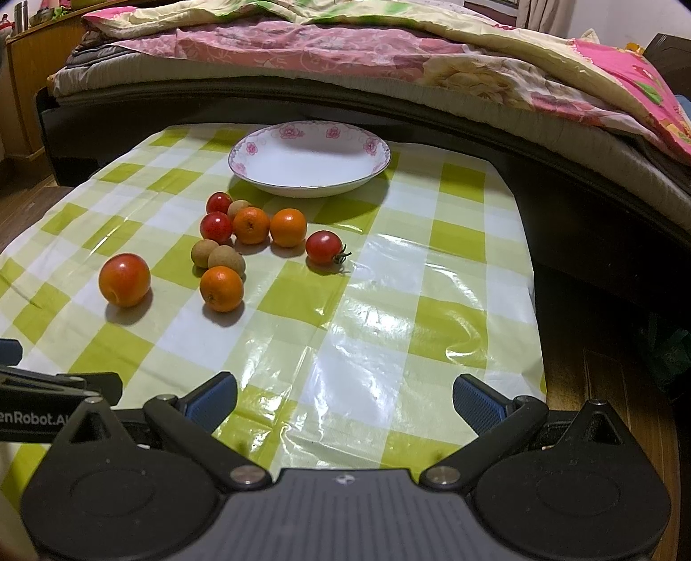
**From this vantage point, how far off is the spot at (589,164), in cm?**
33.9 centimetres

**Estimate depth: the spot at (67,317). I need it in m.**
0.208 metres

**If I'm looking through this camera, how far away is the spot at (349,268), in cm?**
27.5 centimetres

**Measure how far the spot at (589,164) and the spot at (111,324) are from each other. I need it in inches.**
22.1 inches

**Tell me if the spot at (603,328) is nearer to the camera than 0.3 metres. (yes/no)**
No

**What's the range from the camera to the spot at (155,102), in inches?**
18.5 inches

